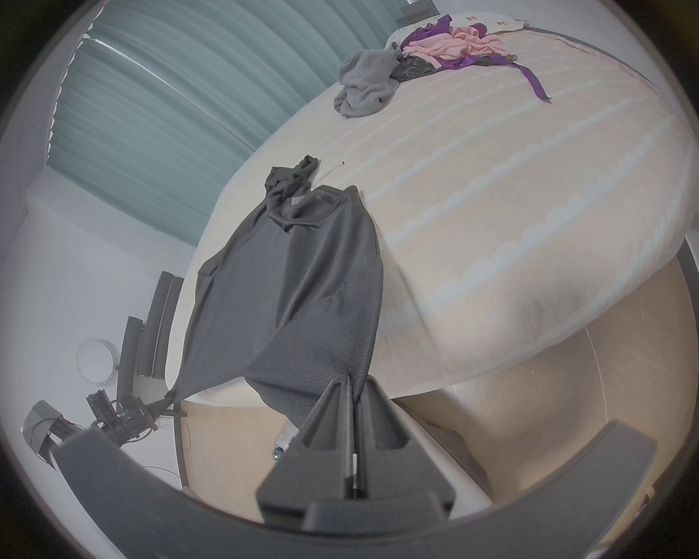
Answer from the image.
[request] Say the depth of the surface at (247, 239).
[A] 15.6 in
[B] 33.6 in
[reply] [A] 15.6 in
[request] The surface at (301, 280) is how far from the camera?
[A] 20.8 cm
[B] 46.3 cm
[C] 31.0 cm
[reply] [A] 20.8 cm
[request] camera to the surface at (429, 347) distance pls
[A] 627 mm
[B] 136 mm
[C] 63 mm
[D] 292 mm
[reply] [B] 136 mm
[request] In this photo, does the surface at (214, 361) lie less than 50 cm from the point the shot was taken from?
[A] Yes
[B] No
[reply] [A] Yes
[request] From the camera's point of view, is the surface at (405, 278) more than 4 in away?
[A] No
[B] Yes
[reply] [B] Yes
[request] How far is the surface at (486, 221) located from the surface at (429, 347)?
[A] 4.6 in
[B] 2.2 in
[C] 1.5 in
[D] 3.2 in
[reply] [A] 4.6 in
